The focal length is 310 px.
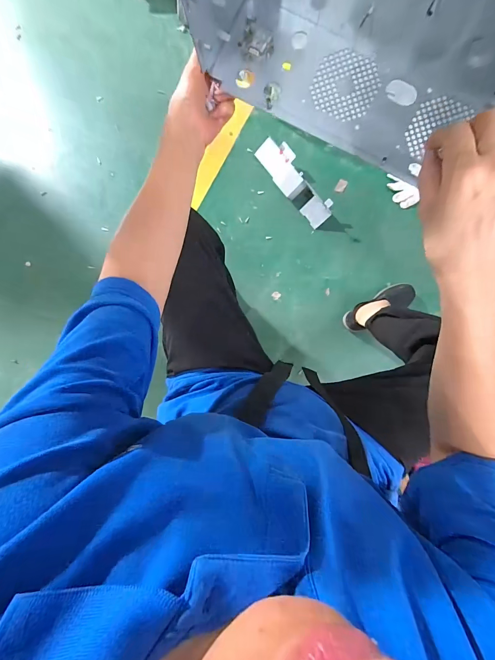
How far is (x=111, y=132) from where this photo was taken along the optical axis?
103.2cm

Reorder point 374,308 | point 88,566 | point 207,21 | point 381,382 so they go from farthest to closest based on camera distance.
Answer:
point 374,308 > point 381,382 > point 207,21 > point 88,566

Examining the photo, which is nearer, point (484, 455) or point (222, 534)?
point (222, 534)

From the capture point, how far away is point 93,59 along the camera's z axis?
1035 millimetres

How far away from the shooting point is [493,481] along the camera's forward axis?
0.276 metres

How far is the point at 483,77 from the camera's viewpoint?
12.71 inches

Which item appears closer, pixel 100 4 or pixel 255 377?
pixel 255 377

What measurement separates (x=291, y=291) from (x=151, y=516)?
87.3 centimetres

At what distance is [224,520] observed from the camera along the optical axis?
0.208 metres

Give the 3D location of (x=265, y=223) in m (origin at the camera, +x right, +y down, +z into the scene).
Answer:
(0.059, -0.346, 1.000)

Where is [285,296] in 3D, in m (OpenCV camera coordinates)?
(0.122, -0.111, 1.003)

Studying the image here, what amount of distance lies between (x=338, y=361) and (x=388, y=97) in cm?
74.4

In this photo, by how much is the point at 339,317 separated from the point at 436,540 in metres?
0.797

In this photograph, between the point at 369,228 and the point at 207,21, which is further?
the point at 369,228

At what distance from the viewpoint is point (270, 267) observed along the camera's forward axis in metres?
1.004

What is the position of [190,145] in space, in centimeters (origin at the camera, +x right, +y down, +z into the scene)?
(-6.7, -21.8, 36.5)

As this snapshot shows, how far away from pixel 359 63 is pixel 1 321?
1.345 meters

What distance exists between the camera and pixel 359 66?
1.191ft

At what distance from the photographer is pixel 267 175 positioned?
1.024 metres

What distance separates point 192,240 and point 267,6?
0.993ft

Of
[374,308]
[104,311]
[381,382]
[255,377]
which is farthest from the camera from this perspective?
[374,308]

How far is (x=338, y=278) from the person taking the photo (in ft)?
3.348

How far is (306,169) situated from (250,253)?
1.130ft
